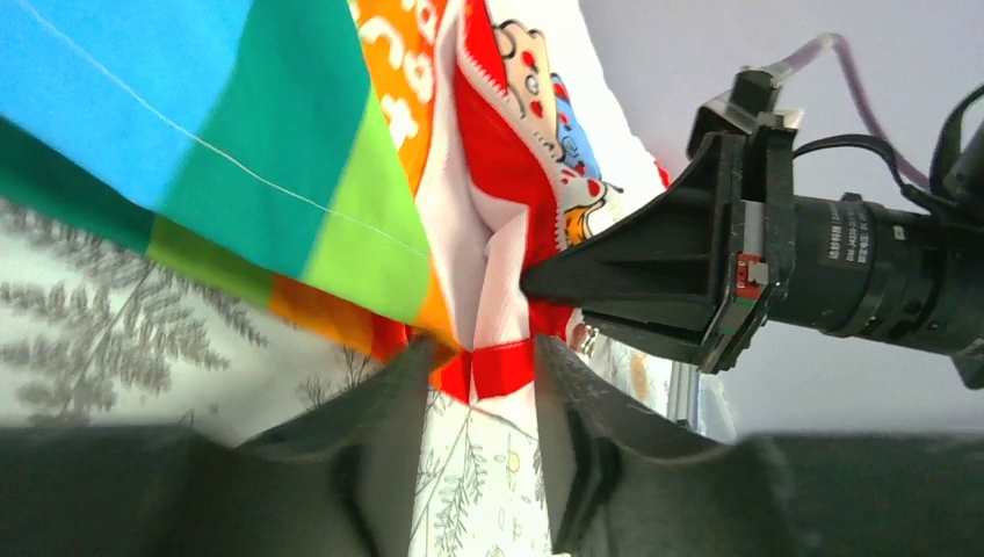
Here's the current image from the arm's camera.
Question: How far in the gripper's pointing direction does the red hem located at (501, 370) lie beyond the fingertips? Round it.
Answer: around 1 inch

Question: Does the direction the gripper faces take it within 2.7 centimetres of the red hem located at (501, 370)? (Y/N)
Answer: N

